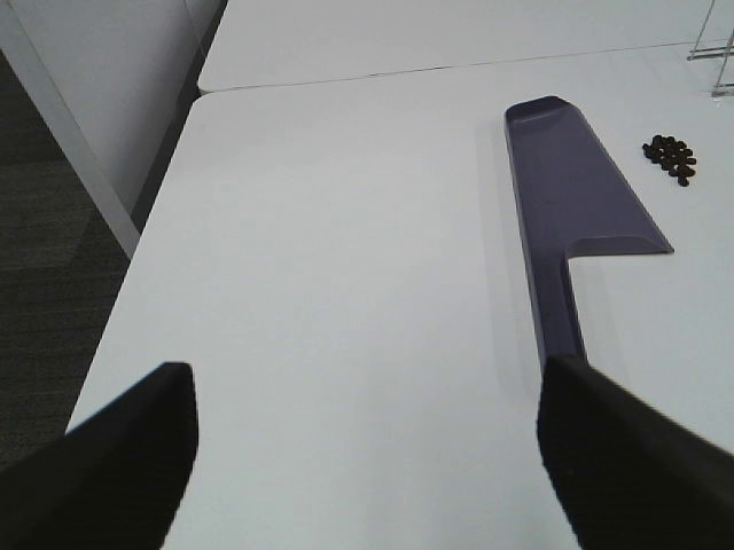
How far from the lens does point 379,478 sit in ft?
1.160

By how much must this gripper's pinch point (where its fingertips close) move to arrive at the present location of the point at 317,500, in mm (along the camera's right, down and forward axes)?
(-29, 122, 229)

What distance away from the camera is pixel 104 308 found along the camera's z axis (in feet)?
4.224

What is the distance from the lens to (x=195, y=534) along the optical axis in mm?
344

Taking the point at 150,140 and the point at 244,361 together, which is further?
the point at 150,140

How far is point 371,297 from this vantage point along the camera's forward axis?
1.491 feet

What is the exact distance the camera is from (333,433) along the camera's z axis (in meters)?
0.378

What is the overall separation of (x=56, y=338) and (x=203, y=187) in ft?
2.887

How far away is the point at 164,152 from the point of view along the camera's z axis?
2.332 ft

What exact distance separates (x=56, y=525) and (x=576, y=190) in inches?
19.73

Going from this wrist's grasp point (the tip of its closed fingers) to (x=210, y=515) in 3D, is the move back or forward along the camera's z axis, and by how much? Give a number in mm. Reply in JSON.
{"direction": "forward", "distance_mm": 230}

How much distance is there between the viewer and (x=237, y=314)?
45.7cm

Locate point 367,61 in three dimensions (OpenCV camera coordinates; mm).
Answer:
(3, -237, 712)

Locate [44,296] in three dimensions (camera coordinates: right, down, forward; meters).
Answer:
(-0.749, 0.108, 1.335)

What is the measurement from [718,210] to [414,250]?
25.7 cm

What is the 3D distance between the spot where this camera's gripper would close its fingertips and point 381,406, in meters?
0.277

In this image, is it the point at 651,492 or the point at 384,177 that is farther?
the point at 384,177

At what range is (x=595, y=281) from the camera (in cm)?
44.2

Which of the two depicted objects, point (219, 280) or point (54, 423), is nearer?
point (219, 280)

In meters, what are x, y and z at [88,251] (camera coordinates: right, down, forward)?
(-0.686, 0.004, 1.418)

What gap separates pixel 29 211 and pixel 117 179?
115.8 cm

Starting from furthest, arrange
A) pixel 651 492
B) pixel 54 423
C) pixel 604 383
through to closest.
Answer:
1. pixel 54 423
2. pixel 604 383
3. pixel 651 492

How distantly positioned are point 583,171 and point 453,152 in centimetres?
12.3

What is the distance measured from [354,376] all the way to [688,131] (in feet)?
1.345

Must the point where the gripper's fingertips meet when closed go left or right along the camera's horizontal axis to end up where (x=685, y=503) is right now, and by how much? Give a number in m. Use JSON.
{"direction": "right", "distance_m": 0.041}

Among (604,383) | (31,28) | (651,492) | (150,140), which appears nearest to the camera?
(651,492)

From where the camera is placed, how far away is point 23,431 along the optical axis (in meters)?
1.107
